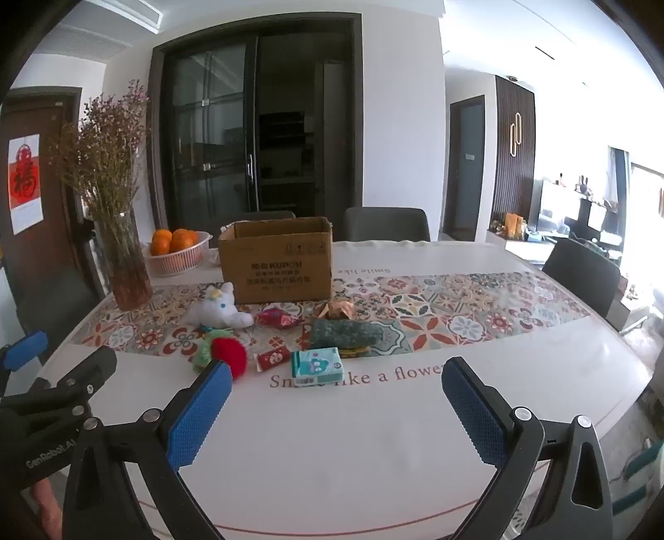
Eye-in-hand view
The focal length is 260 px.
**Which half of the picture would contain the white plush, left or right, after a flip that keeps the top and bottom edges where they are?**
right

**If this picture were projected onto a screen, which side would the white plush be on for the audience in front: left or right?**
left

